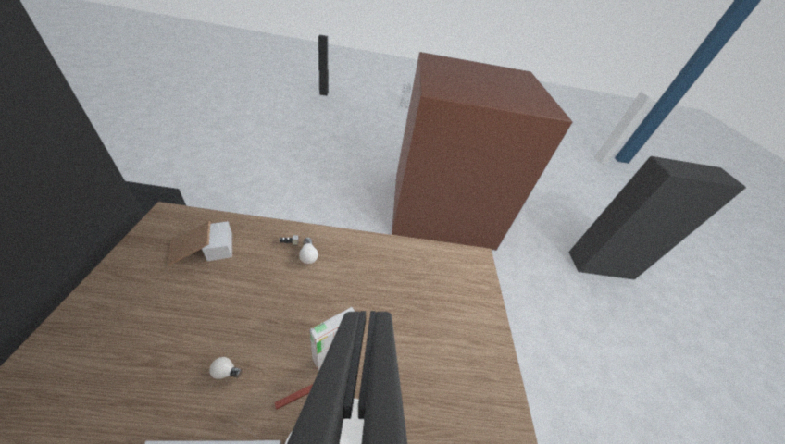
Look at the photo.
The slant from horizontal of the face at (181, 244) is 28 deg.
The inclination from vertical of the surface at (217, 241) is 89 deg.
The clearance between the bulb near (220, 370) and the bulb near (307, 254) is 19 centimeters.
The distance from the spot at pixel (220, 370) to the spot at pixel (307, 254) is 22 centimeters.
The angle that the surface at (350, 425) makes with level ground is 26 deg.
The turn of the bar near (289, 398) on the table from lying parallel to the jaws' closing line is 29 deg.
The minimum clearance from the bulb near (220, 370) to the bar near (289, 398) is 6 centimeters.
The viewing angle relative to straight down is 46 deg.
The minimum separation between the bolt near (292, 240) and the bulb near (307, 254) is 1 centimeter.
